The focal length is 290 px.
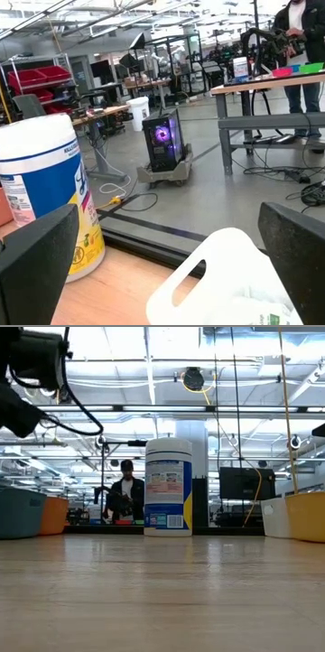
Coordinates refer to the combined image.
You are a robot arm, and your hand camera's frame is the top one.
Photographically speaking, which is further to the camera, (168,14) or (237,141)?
(168,14)

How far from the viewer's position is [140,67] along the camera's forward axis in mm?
4128

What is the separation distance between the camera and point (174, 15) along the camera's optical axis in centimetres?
446.3

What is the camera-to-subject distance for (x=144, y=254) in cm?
42.1

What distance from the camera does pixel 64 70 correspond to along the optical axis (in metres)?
3.371

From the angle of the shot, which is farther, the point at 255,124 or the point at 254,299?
the point at 255,124

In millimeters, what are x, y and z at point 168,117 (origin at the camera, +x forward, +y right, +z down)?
(2303, 42, -349)

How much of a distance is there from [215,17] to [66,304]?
191.97 inches

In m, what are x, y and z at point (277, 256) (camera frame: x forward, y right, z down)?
(0.097, 0.037, 0.031)

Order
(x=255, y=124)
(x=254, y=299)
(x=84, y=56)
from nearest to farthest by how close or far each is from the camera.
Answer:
(x=254, y=299), (x=255, y=124), (x=84, y=56)

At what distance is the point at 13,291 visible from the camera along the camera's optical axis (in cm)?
6.1

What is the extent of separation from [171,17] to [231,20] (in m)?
0.920

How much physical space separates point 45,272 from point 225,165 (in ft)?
7.964

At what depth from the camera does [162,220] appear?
188.8cm

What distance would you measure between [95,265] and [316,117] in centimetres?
177.3

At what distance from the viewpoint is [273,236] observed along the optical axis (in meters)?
0.099

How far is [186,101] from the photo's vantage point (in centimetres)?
461.1

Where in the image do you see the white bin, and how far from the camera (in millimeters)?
(228, 270), 313 millimeters
